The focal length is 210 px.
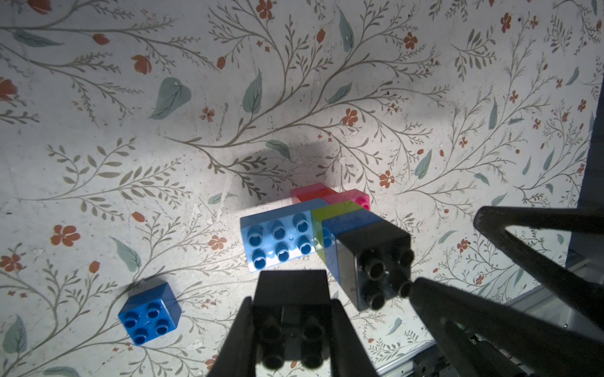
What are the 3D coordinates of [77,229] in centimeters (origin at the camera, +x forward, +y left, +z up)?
(15.8, 16.6, -2.9)

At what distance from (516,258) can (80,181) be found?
0.958 ft

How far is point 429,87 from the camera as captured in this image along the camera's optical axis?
0.732 feet

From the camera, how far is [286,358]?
0.205 ft

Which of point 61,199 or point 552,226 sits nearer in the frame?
point 552,226

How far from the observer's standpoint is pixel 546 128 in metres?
0.29

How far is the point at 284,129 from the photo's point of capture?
7.42 inches

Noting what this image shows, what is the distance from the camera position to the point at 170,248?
181 mm

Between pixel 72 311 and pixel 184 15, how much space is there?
227 mm

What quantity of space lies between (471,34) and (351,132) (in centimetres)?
16.7

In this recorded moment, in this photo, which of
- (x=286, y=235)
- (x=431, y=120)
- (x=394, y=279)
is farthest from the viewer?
(x=431, y=120)

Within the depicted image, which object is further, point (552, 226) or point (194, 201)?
point (194, 201)

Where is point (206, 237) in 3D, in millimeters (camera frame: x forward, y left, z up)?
(187, 84, -40)

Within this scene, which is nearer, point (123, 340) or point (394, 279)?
point (394, 279)

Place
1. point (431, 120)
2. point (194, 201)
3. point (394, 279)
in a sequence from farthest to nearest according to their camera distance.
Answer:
point (431, 120) → point (194, 201) → point (394, 279)

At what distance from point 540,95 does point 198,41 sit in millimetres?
404

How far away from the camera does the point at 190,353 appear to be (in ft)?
0.68

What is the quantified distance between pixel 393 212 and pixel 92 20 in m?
0.29

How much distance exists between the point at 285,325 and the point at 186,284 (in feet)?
0.50

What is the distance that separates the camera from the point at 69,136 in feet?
0.48

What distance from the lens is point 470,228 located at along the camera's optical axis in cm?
29.0

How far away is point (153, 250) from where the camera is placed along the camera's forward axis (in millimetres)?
177

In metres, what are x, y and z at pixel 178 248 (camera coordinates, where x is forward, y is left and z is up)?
(0.182, 0.105, -0.048)
